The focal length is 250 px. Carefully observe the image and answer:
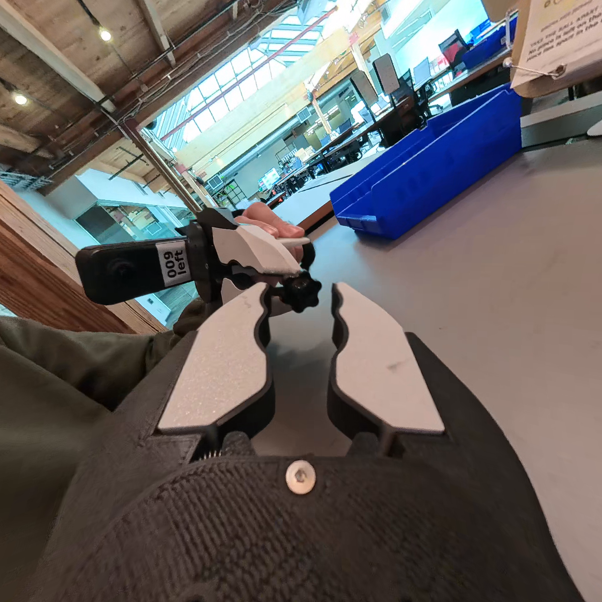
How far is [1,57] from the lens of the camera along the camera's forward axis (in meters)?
2.70

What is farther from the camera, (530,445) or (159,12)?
(159,12)

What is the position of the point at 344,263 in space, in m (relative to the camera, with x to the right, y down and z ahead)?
(0.084, -0.073, 0.490)

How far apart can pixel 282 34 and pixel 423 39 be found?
2674mm

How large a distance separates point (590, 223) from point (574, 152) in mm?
190

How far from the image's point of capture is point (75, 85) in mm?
3213

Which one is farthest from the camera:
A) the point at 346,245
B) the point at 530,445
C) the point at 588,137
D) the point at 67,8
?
the point at 67,8

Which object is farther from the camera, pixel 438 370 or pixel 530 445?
pixel 530 445

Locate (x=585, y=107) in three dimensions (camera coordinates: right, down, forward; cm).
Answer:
(46.7, -31.7, 41.4)

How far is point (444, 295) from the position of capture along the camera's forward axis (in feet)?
0.90

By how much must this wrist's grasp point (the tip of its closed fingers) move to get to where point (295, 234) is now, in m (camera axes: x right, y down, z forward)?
(-0.004, -0.044, 0.051)

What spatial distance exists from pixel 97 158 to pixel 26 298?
544.4cm

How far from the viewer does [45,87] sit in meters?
3.31

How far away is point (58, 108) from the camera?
3704 mm

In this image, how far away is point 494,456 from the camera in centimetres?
5.7

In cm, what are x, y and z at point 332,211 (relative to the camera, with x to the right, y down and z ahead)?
(10.7, -30.5, 86.3)

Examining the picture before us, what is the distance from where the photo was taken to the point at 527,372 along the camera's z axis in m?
0.17

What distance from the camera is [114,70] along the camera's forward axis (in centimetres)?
377.4

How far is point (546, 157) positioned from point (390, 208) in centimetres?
22.5

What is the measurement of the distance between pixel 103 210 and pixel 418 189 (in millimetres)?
6098

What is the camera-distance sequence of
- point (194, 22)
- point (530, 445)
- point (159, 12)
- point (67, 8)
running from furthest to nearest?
point (194, 22) → point (159, 12) → point (67, 8) → point (530, 445)

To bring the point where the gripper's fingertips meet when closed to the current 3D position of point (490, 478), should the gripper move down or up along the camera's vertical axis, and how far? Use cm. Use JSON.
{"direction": "down", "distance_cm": 4.6}

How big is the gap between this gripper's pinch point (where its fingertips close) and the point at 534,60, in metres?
0.43

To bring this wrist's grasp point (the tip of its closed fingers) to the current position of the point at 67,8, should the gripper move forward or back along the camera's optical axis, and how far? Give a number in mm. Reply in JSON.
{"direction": "forward", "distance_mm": 2556}

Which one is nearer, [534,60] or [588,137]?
[534,60]

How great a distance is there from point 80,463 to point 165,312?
5.22 m

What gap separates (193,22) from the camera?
3.92m
